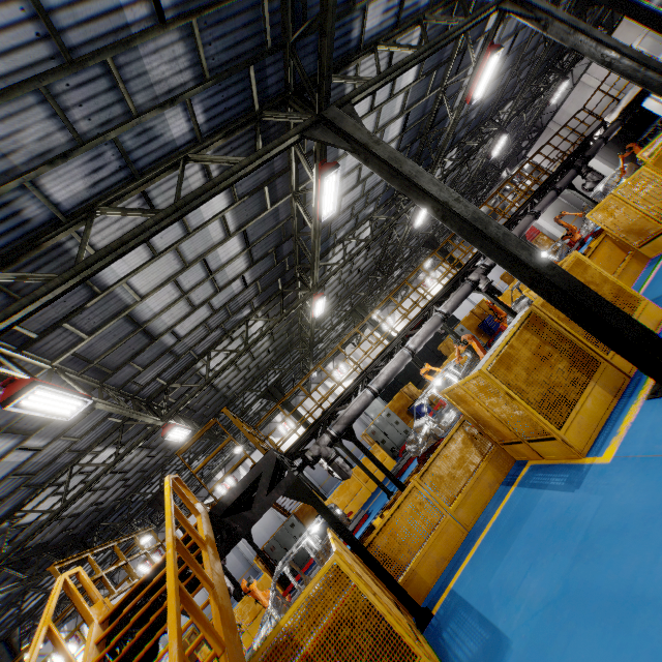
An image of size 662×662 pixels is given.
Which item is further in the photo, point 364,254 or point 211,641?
point 364,254

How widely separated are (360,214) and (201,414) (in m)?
12.8

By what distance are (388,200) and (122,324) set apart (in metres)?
12.9

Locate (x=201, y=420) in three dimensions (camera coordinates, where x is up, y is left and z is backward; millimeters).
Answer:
(-4891, 7096, -18094)

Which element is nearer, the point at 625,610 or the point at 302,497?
the point at 625,610

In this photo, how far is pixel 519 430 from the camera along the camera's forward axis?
6.75m

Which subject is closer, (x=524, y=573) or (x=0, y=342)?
(x=524, y=573)

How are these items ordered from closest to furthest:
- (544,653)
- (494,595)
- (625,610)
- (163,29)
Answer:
1. (625,610)
2. (544,653)
3. (163,29)
4. (494,595)

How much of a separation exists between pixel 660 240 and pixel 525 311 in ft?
22.0

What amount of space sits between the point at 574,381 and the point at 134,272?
959 centimetres

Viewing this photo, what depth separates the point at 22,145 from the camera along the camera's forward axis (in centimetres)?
457

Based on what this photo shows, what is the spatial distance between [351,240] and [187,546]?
12.9 metres

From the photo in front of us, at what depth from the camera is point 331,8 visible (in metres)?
5.35

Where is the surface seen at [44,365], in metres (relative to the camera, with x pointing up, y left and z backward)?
(-0.76, 6.28, -7.27)

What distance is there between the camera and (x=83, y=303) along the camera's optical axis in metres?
7.11

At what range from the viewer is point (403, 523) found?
7.04m

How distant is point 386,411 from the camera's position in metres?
20.1

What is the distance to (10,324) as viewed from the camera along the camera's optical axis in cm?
495

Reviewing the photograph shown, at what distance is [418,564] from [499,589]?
6.44 ft

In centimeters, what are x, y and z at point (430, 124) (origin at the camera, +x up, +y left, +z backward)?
(853, -413, -1369)

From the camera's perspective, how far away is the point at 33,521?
1190cm

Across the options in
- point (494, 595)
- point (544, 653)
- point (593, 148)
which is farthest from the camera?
point (593, 148)

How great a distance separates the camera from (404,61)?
315 inches
